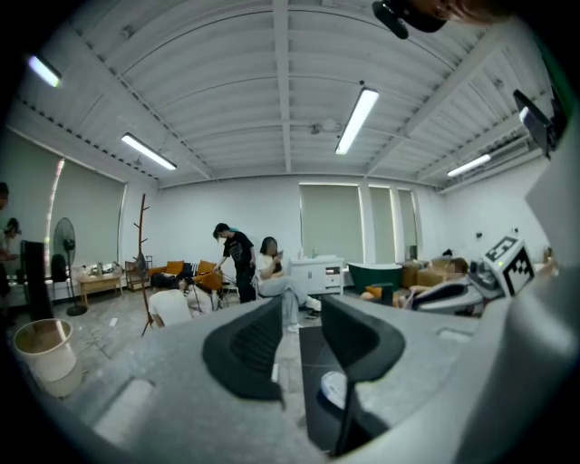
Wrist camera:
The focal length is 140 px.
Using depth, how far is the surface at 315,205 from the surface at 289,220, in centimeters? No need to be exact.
That's roughly 70 cm.
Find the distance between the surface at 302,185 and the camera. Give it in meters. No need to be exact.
3.11 m, roughly.
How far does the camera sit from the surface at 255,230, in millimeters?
Approximately 2916 mm.
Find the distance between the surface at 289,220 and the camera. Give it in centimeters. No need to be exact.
It's about 299 cm away.
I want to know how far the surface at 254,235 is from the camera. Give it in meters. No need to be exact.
2.90 m, roughly.
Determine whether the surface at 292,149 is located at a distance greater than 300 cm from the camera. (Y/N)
N
